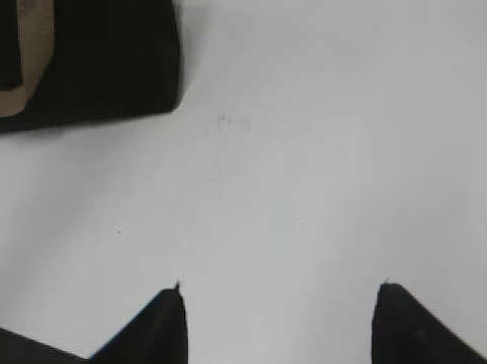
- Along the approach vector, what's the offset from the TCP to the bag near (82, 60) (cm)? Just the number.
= 34.6
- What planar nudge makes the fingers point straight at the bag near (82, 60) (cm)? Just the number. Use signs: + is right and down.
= -16.1, -2.5
